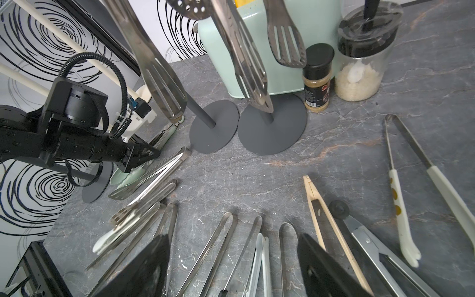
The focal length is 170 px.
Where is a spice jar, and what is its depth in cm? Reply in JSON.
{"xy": [320, 53], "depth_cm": 22.2}
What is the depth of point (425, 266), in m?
0.177
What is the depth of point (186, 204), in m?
0.348
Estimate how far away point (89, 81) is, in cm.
66.0
